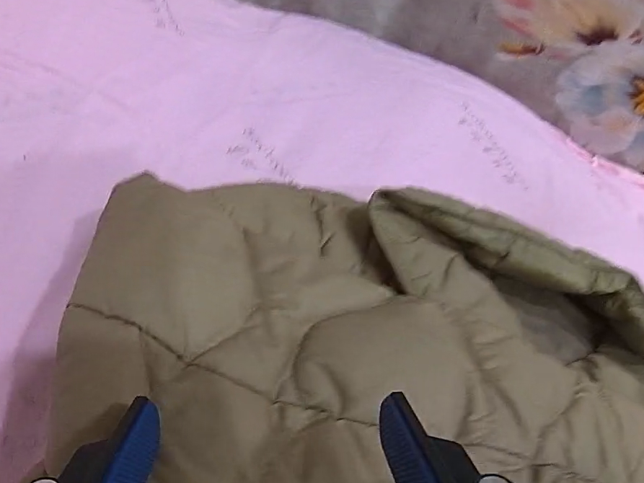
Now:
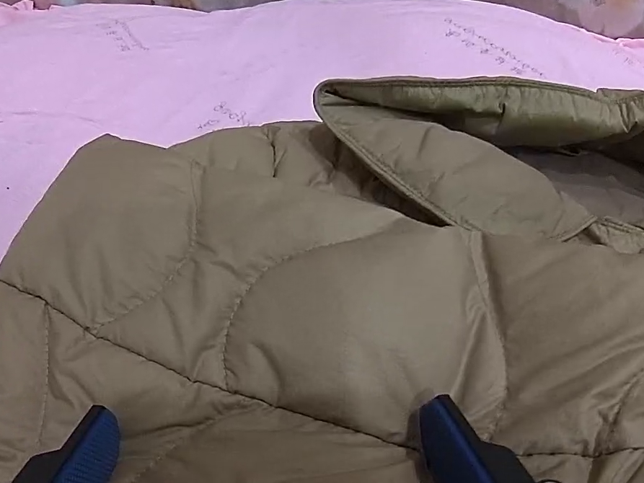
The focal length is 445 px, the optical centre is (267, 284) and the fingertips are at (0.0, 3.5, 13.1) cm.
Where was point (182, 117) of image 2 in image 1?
[212, 132]
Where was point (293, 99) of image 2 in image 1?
[318, 146]
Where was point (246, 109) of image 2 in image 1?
[274, 144]
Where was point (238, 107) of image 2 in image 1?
[267, 138]
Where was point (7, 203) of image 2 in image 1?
[25, 177]
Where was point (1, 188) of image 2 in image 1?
[17, 155]
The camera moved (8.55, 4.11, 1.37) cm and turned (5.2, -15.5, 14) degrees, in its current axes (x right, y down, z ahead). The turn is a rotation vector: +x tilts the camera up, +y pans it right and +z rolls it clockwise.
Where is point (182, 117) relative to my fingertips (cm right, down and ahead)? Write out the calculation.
Same point in image 1: (212, 132)
Lens distortion: small
With the camera's turn undone = (212, 132) rotated by (-5.2, 15.5, -14) degrees = (302, 179)
Shift in x = 302 - 182 = 120 px
Pixels from centre = 302 - 267 = 35 px
Depth = (focal length * move right - pixels from centre * move ahead) / shift = (445 * 8.55 - 35 * 1.37) / 120 = (3804.75 - 47.95) / 120 = 3756.8 / 120 = 31.3 cm
Right of the camera ~ -6.4 cm
Down from the camera ~ -12.5 cm
From the fingertips = (right, down, depth) - fingertips = (-6.4, -12.5, 31.3) - (0.0, 3.5, 13.1) = (-6.4, -16.0, 18.2) cm
If I closed now, would that point be between the fingertips? no
